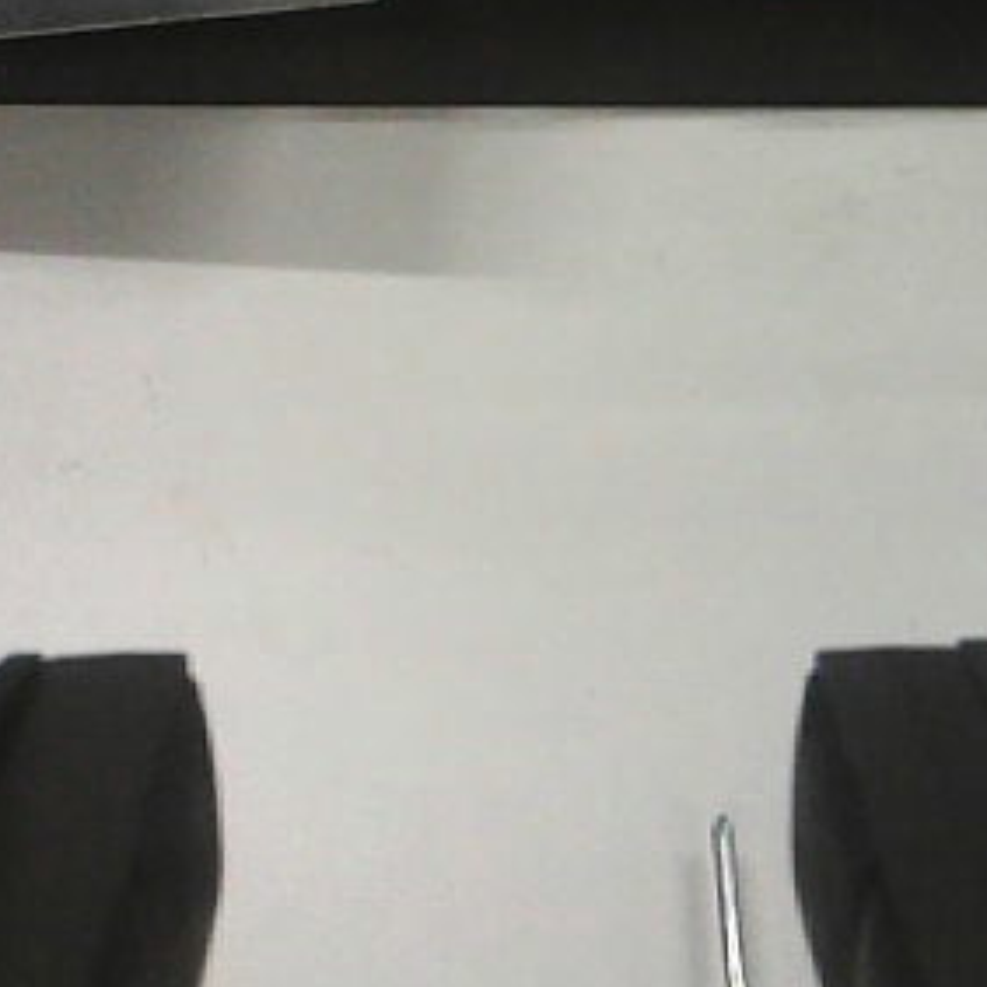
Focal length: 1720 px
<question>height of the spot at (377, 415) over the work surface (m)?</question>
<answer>0.000</answer>
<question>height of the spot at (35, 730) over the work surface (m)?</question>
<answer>0.336</answer>
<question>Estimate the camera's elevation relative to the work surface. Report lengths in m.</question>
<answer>0.424</answer>
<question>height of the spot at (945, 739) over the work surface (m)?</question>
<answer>0.338</answer>
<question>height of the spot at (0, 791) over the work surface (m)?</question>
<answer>0.338</answer>
